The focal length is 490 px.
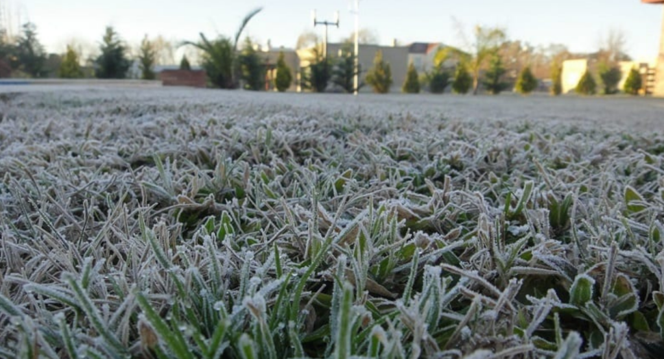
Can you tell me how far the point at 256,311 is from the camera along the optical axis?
1.53 ft

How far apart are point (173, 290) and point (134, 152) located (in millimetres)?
1191

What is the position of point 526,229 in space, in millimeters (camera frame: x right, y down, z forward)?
(342, 88, 858)

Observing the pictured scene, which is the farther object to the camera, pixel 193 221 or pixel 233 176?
pixel 233 176

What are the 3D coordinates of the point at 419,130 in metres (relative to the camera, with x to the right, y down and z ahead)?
(0.40, -0.22, 2.24)

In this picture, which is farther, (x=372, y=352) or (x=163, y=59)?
(x=163, y=59)

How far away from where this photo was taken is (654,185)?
4.17ft

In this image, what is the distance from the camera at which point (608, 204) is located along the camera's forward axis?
1.00m

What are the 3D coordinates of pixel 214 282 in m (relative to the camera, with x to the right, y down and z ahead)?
(-0.14, 0.13, 0.59)

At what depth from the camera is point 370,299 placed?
621 mm

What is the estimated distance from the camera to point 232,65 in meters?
20.1

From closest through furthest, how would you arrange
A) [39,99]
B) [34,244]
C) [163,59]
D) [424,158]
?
[34,244] < [424,158] < [39,99] < [163,59]

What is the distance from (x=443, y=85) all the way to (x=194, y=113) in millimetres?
21694

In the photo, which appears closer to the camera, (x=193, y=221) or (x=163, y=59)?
(x=193, y=221)

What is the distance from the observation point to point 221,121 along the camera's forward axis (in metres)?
2.53

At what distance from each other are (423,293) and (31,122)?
2.89 meters

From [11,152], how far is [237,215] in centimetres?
106

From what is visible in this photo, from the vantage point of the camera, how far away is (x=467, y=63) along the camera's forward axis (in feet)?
76.8

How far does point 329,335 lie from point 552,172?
1.09 metres

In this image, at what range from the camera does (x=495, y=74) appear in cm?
2236

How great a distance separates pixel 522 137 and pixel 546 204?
4.05 ft

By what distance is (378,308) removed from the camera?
615 millimetres

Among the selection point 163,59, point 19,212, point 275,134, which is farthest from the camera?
point 163,59
